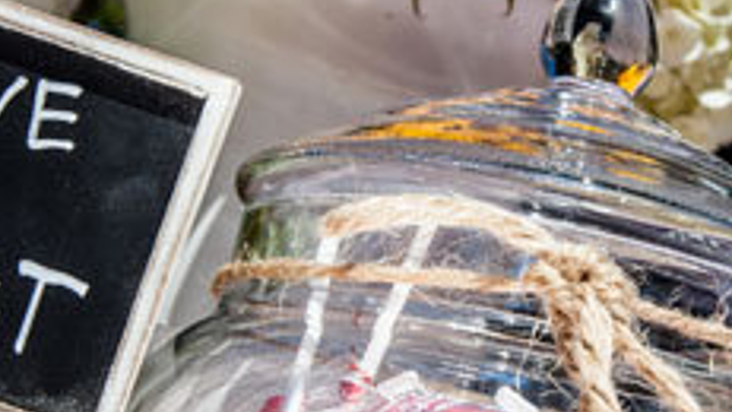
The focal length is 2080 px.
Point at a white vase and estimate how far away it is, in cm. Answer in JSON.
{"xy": [302, 30], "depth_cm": 58.1}
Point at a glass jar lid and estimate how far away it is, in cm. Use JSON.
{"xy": [594, 175], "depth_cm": 45.1}
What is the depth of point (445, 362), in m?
0.440
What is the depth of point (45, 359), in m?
0.447
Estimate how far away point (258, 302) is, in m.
0.470
